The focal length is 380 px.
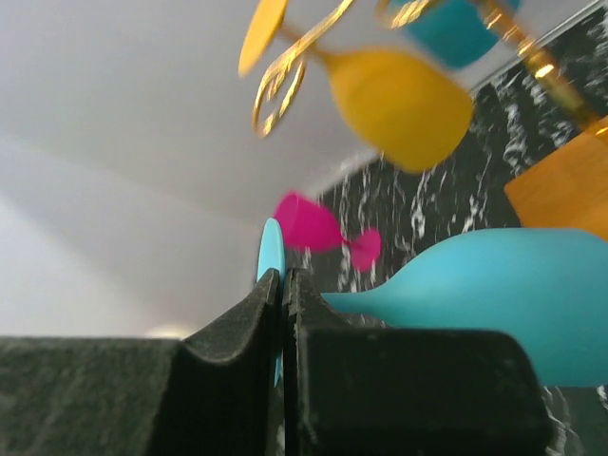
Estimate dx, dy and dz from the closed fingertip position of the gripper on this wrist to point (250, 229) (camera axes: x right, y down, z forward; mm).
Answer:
(-150, -23, 938)

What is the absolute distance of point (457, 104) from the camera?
0.925ft

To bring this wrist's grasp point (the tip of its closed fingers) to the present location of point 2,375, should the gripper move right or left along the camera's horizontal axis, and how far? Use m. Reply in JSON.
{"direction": "left", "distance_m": 0.018}

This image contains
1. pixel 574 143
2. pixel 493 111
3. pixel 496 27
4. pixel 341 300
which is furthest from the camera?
pixel 493 111

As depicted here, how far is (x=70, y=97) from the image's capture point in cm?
71.1

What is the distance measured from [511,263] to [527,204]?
27.6cm

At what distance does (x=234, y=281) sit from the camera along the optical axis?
3.317 ft

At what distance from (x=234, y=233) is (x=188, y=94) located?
45.6 cm

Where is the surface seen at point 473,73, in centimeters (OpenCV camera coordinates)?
(25.1, -23.4, 55.0)

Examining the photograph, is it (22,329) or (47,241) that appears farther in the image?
(47,241)

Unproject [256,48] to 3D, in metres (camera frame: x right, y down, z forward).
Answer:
(-0.031, -0.117, 0.239)

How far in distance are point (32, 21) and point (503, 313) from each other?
0.753 metres

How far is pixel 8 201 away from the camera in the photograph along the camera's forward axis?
0.782m

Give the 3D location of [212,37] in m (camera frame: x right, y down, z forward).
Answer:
(-0.142, -0.298, 0.570)

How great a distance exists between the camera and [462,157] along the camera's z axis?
20.78 inches

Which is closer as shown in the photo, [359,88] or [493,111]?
[359,88]

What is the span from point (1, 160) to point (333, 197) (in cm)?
72.1

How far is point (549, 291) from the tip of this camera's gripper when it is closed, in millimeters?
116

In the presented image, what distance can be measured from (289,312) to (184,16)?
1.922ft

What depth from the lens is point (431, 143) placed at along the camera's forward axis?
290 mm

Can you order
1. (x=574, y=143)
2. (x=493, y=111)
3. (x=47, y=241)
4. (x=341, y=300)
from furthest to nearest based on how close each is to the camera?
(x=47, y=241) → (x=493, y=111) → (x=574, y=143) → (x=341, y=300)

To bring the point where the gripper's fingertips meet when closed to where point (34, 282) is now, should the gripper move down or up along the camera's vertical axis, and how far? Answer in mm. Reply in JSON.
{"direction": "down", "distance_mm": 89}

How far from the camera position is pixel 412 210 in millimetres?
577

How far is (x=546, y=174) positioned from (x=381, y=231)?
27.4 cm

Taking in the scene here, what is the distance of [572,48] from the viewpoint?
437mm

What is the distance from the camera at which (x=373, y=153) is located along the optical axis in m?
0.723
